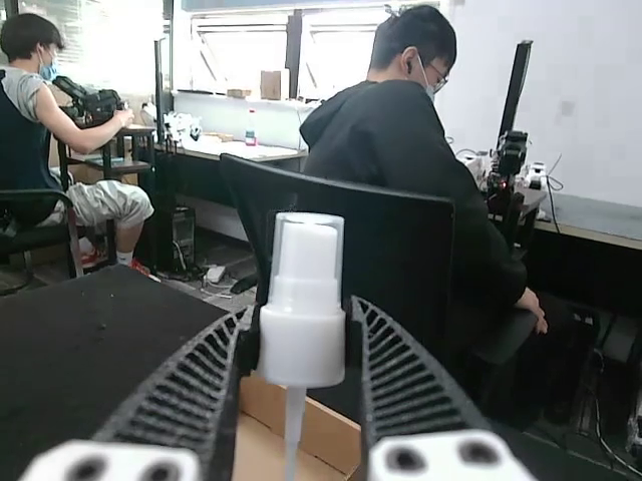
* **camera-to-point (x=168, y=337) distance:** 0.54 metres.
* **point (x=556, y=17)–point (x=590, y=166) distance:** 0.55 metres.
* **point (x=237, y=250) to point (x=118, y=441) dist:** 2.49 metres.
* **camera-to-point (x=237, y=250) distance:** 2.54 metres.
